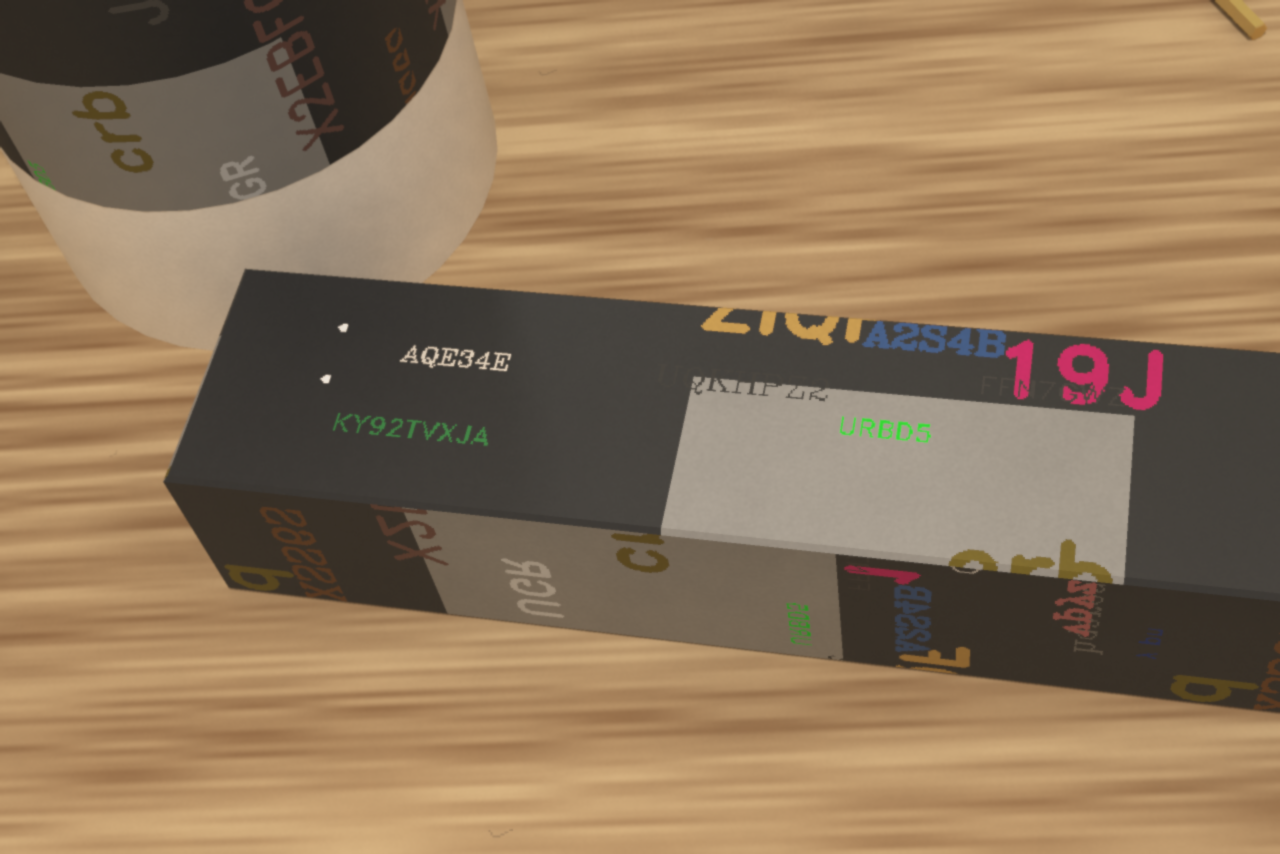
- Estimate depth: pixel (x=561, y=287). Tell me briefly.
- About 34.9 cm from the camera.
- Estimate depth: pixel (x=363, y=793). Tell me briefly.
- About 29.7 cm from the camera.
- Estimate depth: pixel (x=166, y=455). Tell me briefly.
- About 33.8 cm from the camera.
